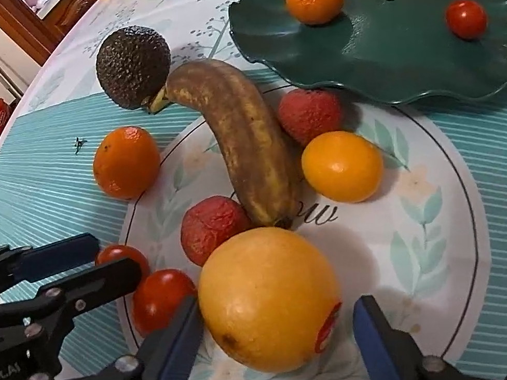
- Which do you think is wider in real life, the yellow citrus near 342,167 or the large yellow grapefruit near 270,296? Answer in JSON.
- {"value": "large yellow grapefruit"}
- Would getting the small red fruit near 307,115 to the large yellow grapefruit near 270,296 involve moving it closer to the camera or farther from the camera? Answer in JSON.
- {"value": "closer"}
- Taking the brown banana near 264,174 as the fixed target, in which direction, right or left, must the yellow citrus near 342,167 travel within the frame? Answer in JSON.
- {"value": "left"}
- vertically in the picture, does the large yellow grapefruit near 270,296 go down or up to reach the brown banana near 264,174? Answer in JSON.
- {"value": "up"}
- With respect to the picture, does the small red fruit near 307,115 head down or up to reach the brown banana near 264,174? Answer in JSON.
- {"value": "down"}
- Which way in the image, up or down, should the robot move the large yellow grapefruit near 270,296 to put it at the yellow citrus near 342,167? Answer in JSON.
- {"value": "up"}
